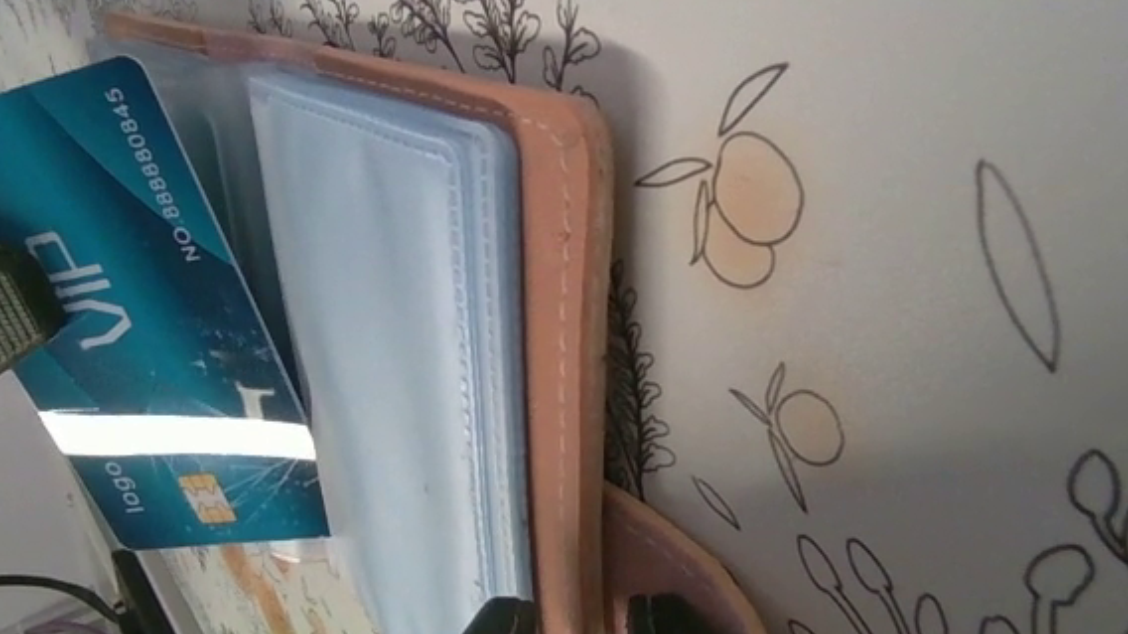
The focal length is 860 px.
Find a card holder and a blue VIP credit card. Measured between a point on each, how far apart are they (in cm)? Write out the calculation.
Card holder: pixel (392, 173), depth ≈ 9.6 cm
Blue VIP credit card: pixel (46, 167), depth ≈ 13.2 cm
Offset across the image ≈ 6.3 cm
Depth offset = 13.2 - 9.6 = 3.6 cm
Total distance = sqrt(offset across the image^2 + depth offset^2) = sqrt(6.3^2 + 3.6^2) = 7.3 cm
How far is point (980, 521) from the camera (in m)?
0.062
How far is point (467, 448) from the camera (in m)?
0.100
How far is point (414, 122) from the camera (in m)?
0.092
